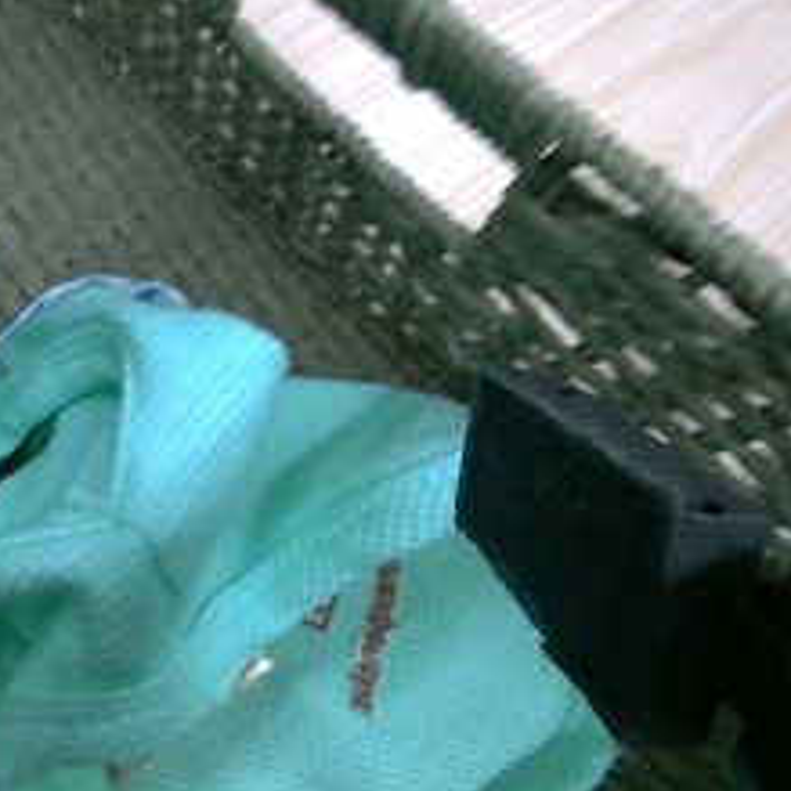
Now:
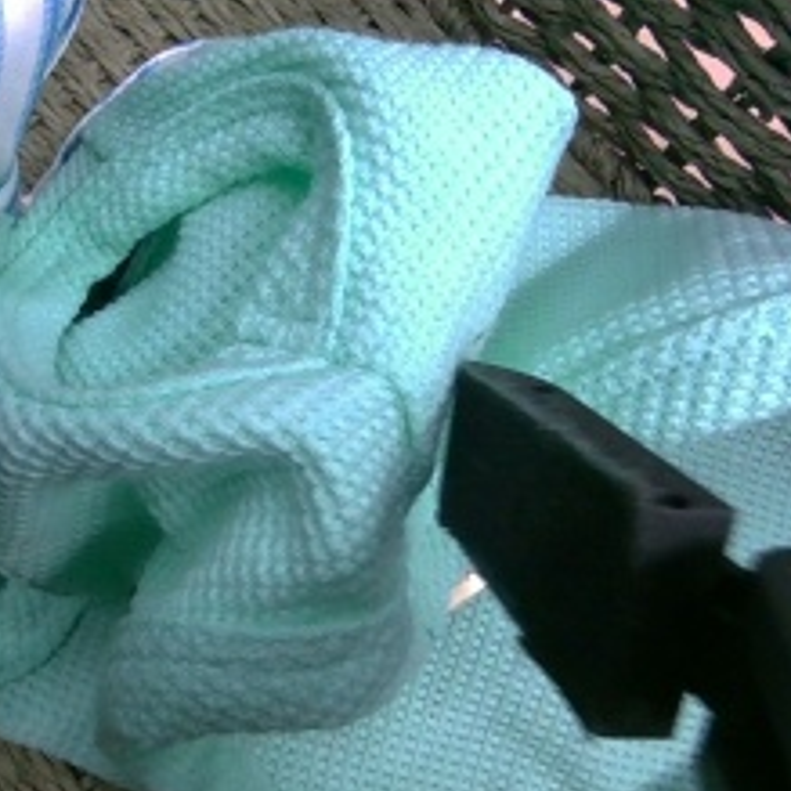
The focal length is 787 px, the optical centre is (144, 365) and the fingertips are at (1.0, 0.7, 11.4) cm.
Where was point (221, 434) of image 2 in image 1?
[31, 572]
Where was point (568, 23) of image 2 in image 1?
[342, 257]
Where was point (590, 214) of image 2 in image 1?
[359, 396]
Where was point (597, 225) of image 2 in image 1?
[361, 404]
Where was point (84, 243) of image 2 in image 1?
out of view
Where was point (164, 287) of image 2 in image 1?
[42, 463]
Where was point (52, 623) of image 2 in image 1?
out of view
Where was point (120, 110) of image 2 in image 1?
[17, 338]
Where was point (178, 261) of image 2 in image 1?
[51, 447]
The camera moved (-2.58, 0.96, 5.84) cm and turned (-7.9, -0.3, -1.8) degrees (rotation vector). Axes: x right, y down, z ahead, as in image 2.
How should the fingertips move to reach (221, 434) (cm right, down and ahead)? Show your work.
Match in image 1: (31, 572)
Lens distortion: small
Without the rotation = (31, 572) rotated by (7.9, 0.3, 1.8) degrees = (33, 456)
Parallax in x = 33 − 221 = -188 px
Pixels from centre = 33 − 144 = -111 px
Depth = (focal length × move right − pixels from centre × move ahead) ÷ parallax = (787 × (-2.58) − (-111) × 5.84) ÷ (-188) = (-2030.46 − (-648.24)) ÷ (-188) = -1382.22 ÷ (-188) = 7.4 cm
Right of the camera = (x − centre x) × depth ÷ focal length = (221 − 144) × 7.4 ÷ 787 = 0.7 cm
Down from the camera = (y − centre y) × depth ÷ focal length = (434 − 365) × 7.4 ÷ 787 = 0.6 cm
Offset = (right, down, depth) − fingertips = (0.7, 0.6, 7.4) − (1.0, 0.7, 11.4) = (-0.3, -0.1, -4.0) cm
Between the fingers? maybe
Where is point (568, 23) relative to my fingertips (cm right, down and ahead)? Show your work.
Match in image 1: (342, 257)
Lens distortion: small
Without the rotation = (342, 257) rotated by (7.9, 0.3, 1.8) degrees = (357, 150)
Parallax in x = 357 − 568 = -211 px
Pixels from centre = 357 − 144 = 213 px
Depth = (focal length × move right − pixels from centre × move ahead) ÷ parallax = (787 × (-2.58) − 213 × 5.84) ÷ (-211) = (-2030.46 − 1243.92) ÷ (-211) = -3274.38 ÷ (-211) = 15.5 cm
Right of the camera = (x − centre x) × depth ÷ focal length = (568 − 144) × 15.5 ÷ 787 = 8.4 cm
Down from the camera = (y − centre y) × depth ÷ focal length = (23 − 365) × 15.5 ÷ 787 = -6.7 cm
Offset = (right, down, depth) − fingertips = (8.4, -6.7, 15.5) − (1.0, 0.7, 11.4) = (7.4, -7.4, 4.1) cm
Between the fingers? no
